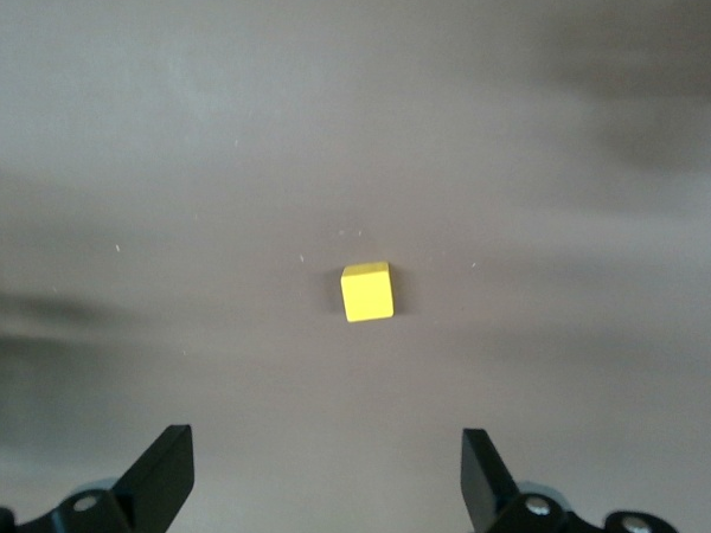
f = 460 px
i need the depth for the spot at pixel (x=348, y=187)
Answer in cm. 50.2
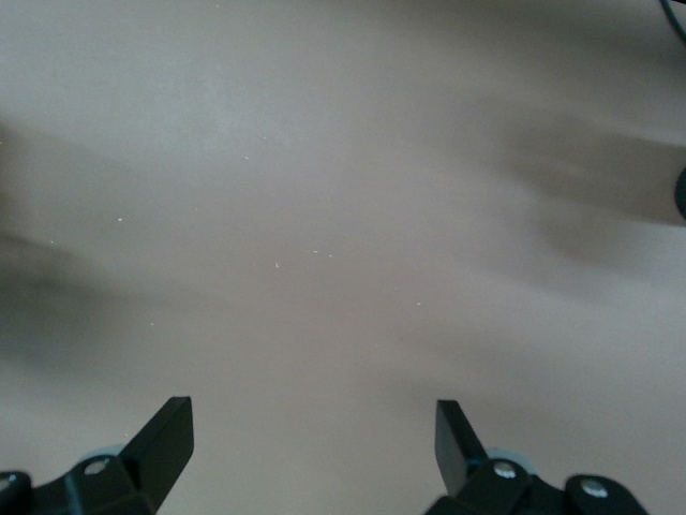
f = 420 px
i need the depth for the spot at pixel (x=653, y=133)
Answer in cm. 50.4
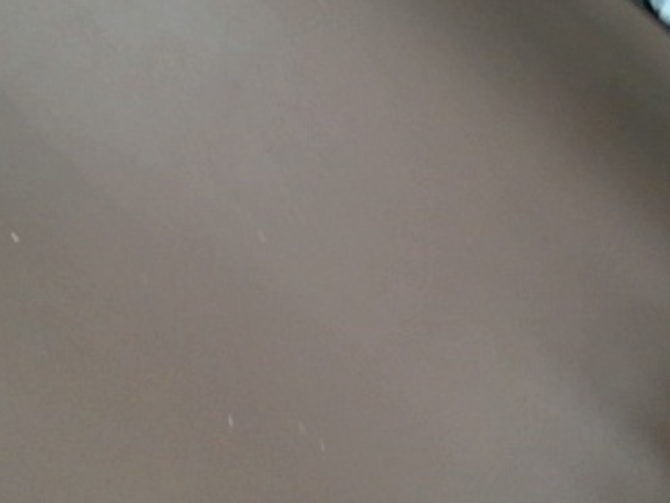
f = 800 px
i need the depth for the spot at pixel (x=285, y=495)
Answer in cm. 61.2
